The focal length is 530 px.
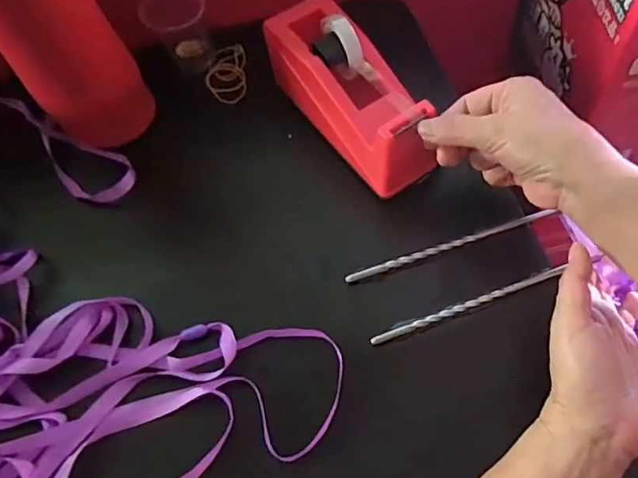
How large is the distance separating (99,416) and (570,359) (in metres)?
0.294

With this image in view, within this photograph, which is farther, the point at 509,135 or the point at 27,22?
the point at 27,22

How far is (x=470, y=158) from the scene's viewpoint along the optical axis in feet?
1.225

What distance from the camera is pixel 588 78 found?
479 mm

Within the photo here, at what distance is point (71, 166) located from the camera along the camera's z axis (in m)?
0.468

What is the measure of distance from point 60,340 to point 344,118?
240 mm

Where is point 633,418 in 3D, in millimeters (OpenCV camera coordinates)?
(176, 101, 266)

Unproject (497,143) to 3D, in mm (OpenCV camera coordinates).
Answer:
(113, -60, 324)

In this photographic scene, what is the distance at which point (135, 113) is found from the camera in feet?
1.536

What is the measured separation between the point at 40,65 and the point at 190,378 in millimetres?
232

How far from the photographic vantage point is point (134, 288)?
0.582m

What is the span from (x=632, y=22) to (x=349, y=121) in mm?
247

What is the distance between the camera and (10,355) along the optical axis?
1.252 ft

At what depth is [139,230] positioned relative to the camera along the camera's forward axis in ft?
1.907

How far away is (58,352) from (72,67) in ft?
0.648

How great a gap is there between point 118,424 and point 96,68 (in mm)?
253

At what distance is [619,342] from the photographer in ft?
0.988

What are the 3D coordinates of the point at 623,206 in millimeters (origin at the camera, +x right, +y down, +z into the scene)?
(179, -19, 287)

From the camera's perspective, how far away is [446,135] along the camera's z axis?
34.5 cm
